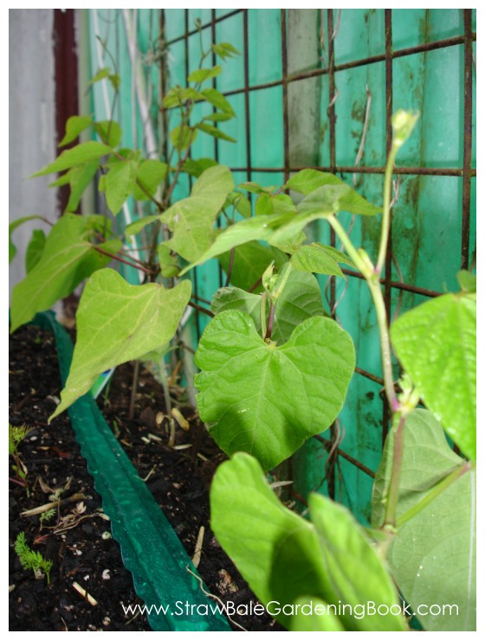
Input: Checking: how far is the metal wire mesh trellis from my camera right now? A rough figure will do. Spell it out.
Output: seven hundred seventy-two millimetres
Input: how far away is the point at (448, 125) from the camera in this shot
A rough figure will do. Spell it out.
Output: six hundred seventy-seven millimetres
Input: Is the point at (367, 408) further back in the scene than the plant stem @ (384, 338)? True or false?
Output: true
